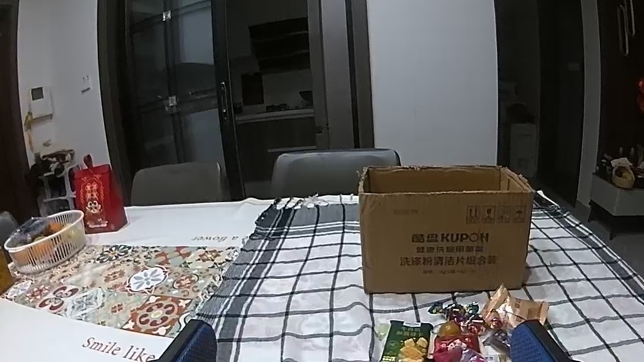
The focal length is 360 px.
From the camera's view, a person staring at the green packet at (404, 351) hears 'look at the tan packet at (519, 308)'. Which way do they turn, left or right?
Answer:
Right.
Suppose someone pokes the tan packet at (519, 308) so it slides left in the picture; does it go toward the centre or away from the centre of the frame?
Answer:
Toward the centre.
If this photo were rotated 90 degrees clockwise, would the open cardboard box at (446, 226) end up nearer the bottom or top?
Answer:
Bottom.
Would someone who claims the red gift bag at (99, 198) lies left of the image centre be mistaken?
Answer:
No.
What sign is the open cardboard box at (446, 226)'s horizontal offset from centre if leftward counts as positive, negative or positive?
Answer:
Negative.
